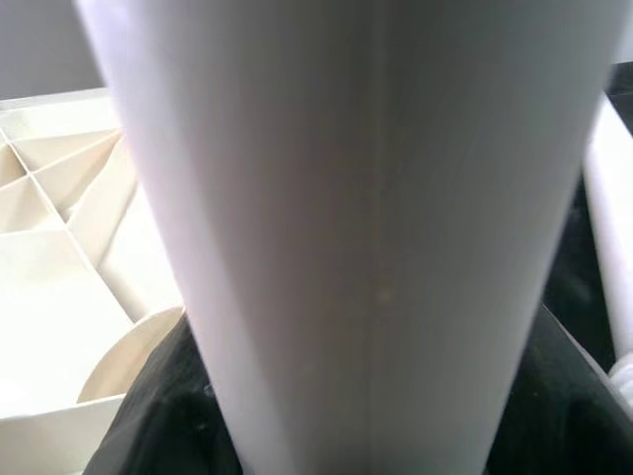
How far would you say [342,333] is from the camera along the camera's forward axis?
0.171 feet

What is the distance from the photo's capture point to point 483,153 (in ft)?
0.145

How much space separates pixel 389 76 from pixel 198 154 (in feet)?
0.076

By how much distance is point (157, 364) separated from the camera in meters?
0.063

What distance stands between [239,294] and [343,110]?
0.089 ft

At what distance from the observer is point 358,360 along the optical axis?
54mm

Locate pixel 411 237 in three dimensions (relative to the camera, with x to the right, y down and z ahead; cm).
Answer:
(1.1, 0.1, 4.6)

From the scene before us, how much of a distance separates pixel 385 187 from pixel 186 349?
42 millimetres

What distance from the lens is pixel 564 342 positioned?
62 millimetres

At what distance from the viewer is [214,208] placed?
1.92 inches

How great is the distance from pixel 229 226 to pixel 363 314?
0.020 meters

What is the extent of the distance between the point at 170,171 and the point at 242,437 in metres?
0.041

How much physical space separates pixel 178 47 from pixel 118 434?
5.2 centimetres

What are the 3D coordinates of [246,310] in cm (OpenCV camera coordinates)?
(-0.9, 1.0, 5.3)

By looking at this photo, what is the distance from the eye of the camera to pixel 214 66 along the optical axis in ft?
0.135

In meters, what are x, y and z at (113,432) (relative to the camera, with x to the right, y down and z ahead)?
(-0.029, 0.029, 0.058)

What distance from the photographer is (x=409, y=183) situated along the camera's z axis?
4.4 centimetres

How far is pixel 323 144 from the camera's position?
42 millimetres
